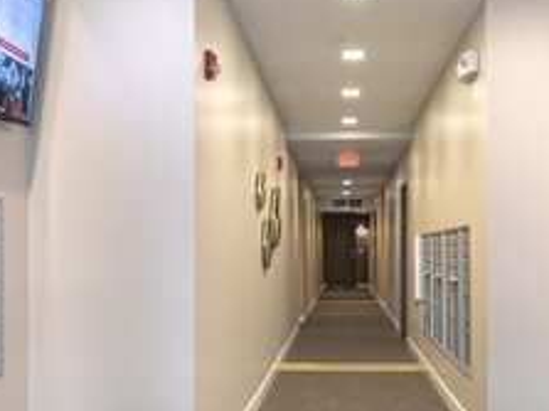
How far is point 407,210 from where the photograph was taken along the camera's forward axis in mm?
8565

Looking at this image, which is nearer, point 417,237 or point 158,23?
point 158,23

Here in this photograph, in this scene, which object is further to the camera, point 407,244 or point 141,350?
point 407,244

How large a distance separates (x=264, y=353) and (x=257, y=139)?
1883 millimetres

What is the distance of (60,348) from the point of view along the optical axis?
3194mm

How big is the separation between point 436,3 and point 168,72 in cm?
181

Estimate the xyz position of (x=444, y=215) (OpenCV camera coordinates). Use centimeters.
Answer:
(148, 10, 546)

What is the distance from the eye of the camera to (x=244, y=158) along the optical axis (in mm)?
4820

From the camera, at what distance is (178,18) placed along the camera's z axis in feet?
10.5

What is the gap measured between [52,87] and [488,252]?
2.48 metres

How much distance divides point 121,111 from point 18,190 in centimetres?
59

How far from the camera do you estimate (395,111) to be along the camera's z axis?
7.02 meters

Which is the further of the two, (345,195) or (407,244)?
(345,195)

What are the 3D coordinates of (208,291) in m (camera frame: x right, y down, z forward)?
(-0.32, 0.46, 3.46)

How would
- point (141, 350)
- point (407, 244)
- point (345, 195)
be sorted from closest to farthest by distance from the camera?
1. point (141, 350)
2. point (407, 244)
3. point (345, 195)

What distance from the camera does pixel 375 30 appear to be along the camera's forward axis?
4556mm

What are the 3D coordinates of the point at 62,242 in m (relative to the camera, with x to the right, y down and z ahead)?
(-0.97, 0.19, 3.23)

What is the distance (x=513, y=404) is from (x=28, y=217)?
2.80 meters

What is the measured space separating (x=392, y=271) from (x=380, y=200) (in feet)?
10.4

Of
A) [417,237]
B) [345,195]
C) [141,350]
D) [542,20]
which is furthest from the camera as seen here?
[345,195]

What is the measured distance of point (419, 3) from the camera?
159 inches

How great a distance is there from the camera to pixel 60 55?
10.8 feet

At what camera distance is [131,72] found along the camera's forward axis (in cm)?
322
